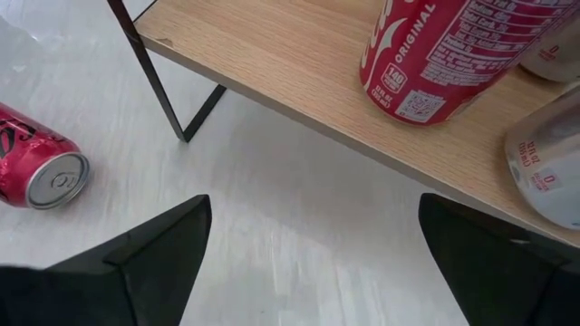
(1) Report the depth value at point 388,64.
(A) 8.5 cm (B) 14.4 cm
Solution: B
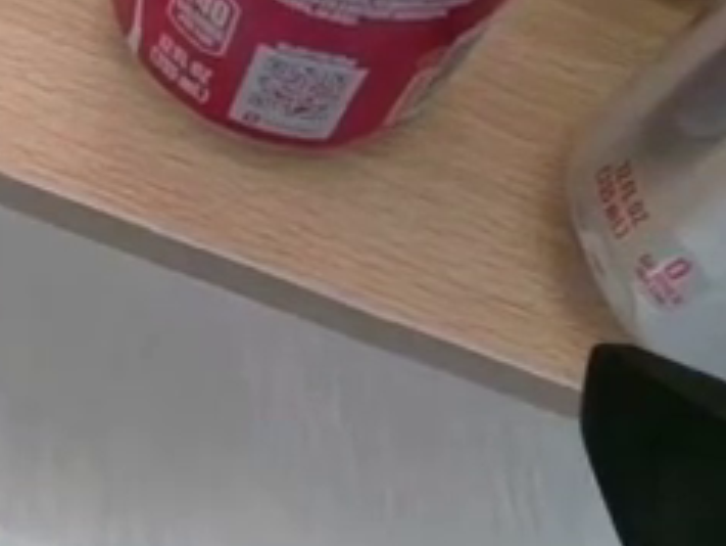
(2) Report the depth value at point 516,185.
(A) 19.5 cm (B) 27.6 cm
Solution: A
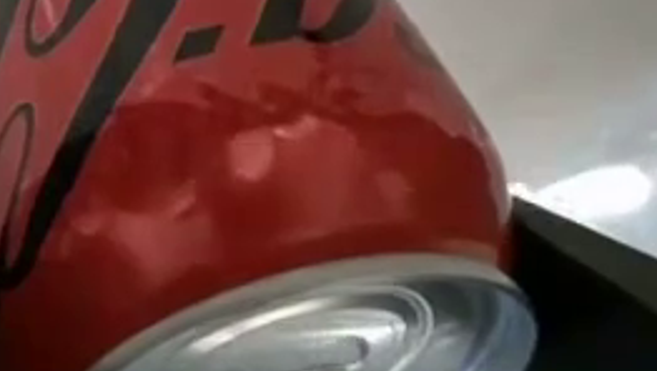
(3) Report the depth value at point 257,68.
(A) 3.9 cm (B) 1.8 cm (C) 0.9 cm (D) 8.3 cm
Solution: D
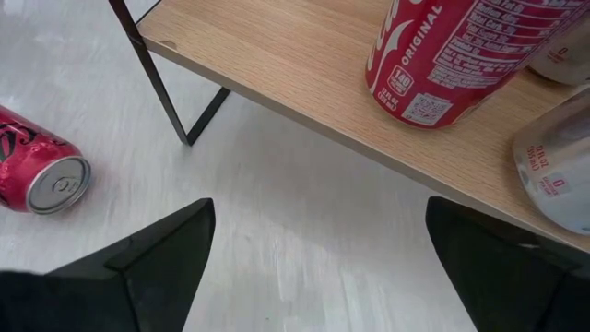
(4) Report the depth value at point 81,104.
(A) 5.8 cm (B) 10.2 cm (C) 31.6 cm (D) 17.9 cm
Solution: C
